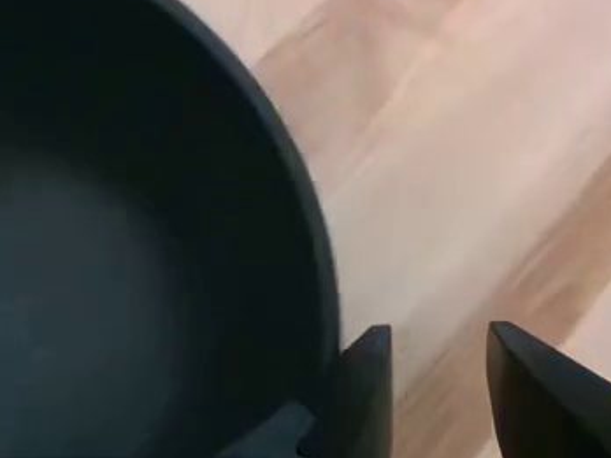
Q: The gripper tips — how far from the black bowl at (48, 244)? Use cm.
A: about 11 cm
